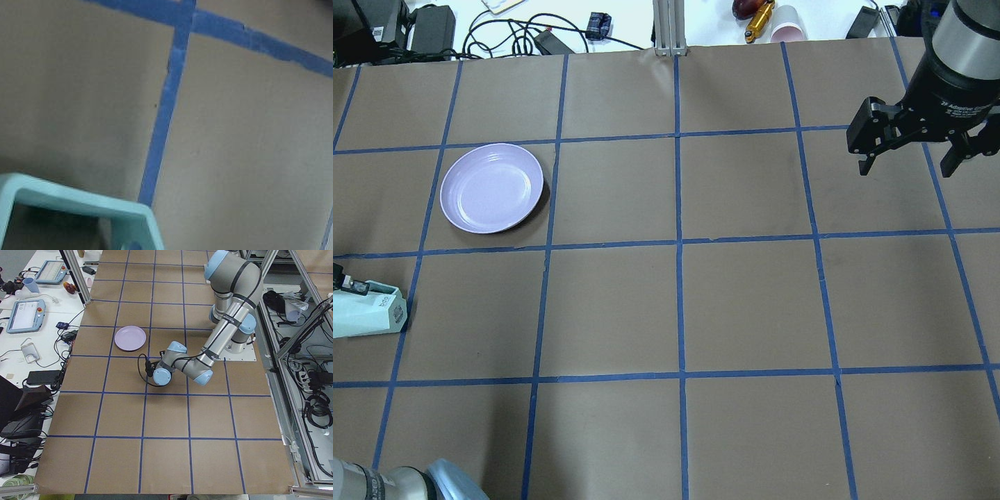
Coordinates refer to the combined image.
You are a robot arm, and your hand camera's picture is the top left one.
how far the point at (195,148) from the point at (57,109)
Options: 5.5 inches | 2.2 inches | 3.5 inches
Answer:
3.5 inches
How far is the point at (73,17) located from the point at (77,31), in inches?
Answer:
0.2 inches
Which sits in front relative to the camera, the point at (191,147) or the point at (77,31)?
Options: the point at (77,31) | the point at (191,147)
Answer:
the point at (77,31)
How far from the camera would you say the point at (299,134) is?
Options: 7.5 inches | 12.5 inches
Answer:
12.5 inches
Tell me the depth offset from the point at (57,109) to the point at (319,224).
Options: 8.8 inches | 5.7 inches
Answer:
8.8 inches
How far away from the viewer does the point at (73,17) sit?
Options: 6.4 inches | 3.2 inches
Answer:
6.4 inches
